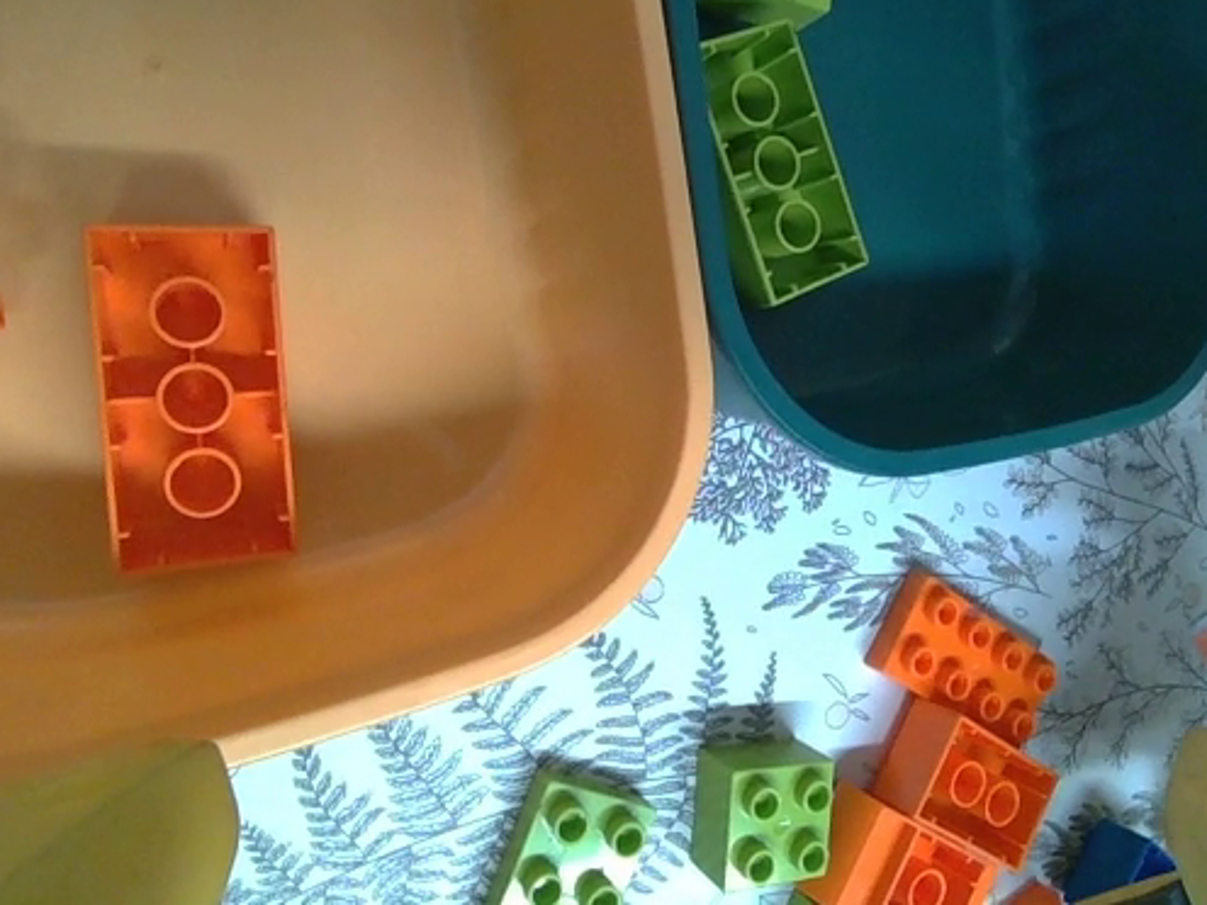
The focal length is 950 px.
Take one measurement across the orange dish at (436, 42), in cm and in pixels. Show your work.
Actual size ≈ 13.4 cm
Edges: (8, 323), (704, 323)
Apparent size = 704 − 8 = 696 px
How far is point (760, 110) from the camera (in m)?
0.233
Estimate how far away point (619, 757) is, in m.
0.245
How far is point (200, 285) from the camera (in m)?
0.175
